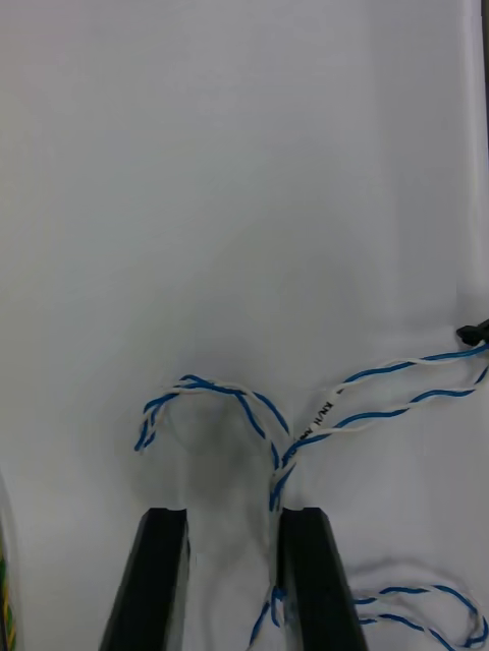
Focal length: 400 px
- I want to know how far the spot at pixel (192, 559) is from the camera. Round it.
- 12 centimeters
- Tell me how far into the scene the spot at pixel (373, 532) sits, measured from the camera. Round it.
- 11 centimeters
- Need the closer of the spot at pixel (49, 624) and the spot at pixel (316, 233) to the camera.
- the spot at pixel (316, 233)
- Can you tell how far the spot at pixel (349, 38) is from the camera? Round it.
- 9 centimeters
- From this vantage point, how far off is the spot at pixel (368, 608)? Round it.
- 12 centimeters
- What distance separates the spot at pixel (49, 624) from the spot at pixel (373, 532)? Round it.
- 10 centimeters
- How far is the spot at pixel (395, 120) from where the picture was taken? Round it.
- 9 centimeters
